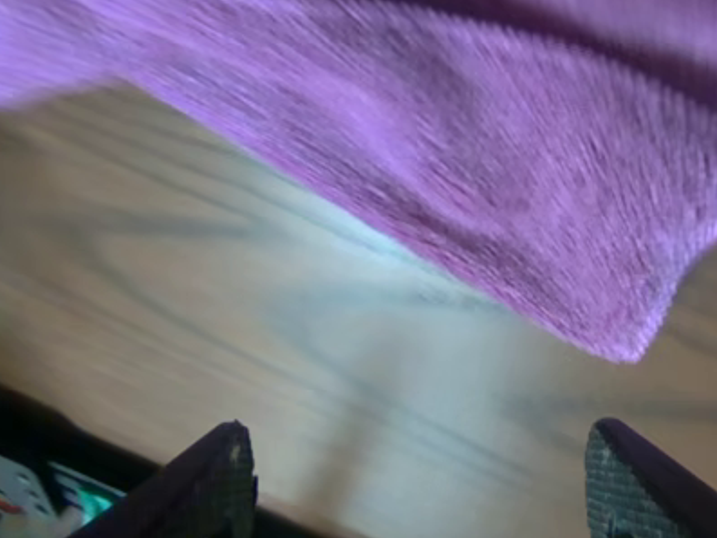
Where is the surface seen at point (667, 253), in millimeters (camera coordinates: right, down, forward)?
(78, -4, 141)

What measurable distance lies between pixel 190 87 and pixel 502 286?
0.103 m

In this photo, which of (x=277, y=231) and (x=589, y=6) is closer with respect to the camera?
(x=589, y=6)

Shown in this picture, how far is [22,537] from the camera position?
1.309 ft

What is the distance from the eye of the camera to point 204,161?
19.5cm

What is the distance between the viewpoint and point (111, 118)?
0.200m

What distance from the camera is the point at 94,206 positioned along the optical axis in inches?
9.11

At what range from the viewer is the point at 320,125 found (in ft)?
0.512

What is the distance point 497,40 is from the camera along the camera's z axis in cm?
12.4

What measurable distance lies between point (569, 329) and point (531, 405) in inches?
1.78

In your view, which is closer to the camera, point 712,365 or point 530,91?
point 530,91

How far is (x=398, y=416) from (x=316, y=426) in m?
0.045

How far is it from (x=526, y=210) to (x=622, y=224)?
0.078ft

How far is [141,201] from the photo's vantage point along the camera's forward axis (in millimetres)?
219

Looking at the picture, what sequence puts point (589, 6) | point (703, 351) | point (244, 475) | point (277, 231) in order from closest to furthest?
point (244, 475) < point (589, 6) < point (703, 351) < point (277, 231)

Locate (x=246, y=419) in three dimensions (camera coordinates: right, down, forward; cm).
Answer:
(-5.2, 7.1, 28.5)

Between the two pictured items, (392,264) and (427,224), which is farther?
(392,264)

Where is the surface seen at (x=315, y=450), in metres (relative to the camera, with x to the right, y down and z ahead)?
(-0.019, 0.084, 0.278)

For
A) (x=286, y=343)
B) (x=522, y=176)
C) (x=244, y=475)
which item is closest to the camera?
(x=244, y=475)

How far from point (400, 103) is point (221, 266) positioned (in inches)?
4.35

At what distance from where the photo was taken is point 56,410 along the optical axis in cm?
36.0

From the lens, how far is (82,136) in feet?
0.691

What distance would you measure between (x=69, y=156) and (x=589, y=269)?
0.601ft
